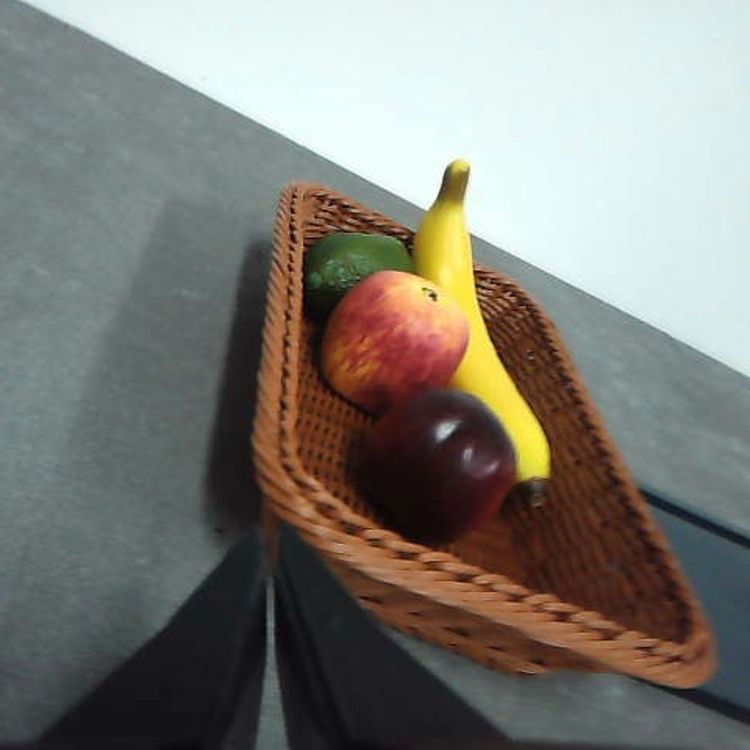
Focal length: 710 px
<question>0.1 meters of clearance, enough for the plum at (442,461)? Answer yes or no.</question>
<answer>Yes.</answer>
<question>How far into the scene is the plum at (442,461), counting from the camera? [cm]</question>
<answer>28.4 centimeters.</answer>
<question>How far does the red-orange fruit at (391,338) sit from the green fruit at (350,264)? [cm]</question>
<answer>7.2 centimeters.</answer>
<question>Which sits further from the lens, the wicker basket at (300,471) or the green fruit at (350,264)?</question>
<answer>The green fruit.</answer>
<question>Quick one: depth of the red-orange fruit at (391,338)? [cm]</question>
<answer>33.6 centimeters.</answer>
